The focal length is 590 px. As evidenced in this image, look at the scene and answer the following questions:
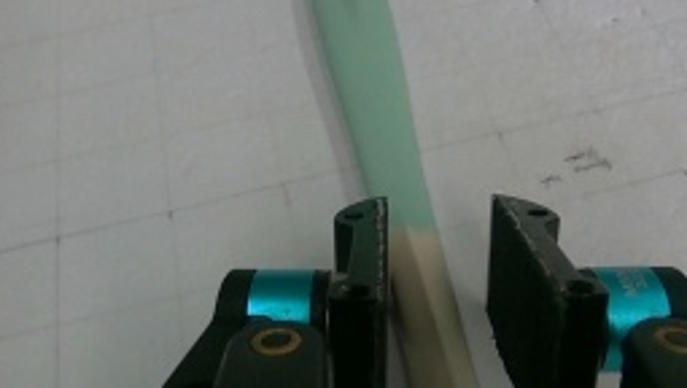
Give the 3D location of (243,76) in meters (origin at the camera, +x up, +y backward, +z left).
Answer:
(0.027, -0.141, 0.023)

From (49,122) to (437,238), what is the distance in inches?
3.64

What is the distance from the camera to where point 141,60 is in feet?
0.480

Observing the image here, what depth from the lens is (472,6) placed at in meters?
0.146

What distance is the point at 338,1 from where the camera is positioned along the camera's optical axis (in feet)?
0.486

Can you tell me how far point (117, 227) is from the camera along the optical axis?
0.123 meters

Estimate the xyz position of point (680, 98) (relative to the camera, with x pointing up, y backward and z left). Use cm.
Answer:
(2.1, -12.6, -7.5)

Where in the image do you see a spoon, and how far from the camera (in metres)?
(375, 79), 0.136 metres

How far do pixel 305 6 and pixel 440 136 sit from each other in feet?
0.171

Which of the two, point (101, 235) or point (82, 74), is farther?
point (82, 74)

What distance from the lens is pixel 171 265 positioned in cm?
11.7

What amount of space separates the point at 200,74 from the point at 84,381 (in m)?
0.073

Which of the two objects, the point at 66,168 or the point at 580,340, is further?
the point at 66,168

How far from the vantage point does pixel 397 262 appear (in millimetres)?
109

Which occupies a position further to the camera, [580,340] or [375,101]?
[375,101]

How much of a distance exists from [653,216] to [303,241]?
7.0cm

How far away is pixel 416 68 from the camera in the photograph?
13.7 cm

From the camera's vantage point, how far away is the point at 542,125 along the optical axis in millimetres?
126
